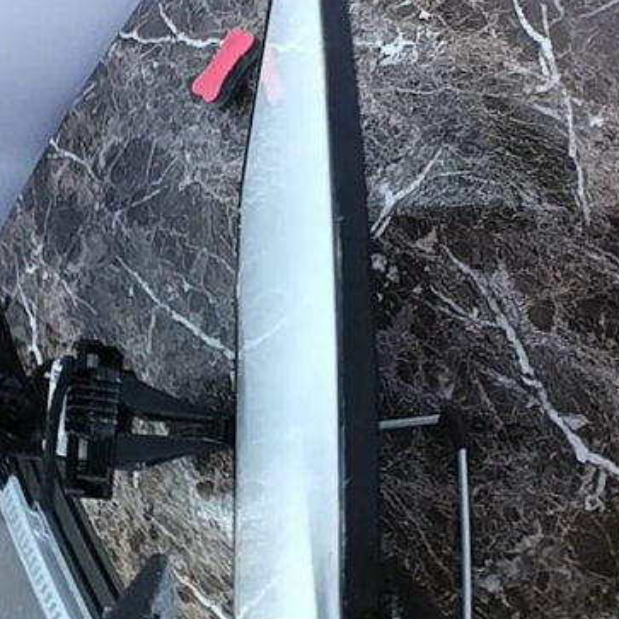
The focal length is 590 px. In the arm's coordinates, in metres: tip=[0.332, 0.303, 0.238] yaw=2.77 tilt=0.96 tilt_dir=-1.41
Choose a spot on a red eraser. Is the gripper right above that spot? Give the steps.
Red eraser: pixel (236, 55)
Where the gripper would land: (534, 499)
Offset right in the picture ≈ -0.186 m
Offset up in the picture ≈ 0.354 m
Picture right, in the arm's axes = (cos(yaw), sin(yaw)) = (cos(2.77), sin(2.77)) = (-0.932, 0.363)
Picture up, in the arm's axes = (-sin(yaw), cos(yaw)) = (-0.363, -0.932)
Move = offset right × picture right + offset up × picture up = -0.186 × (-0.932, 0.363) + 0.354 × (-0.363, -0.932) = (0.045, -0.397) m
New position = tip + move = (0.332, 0.303) + (0.045, -0.397) = (0.377, -0.094) m
Distance to move = √(0.045² + (-0.397)²) = 0.400 m
Lined up (within 0.02 m)? 0.400 ≥ 0.02, so no
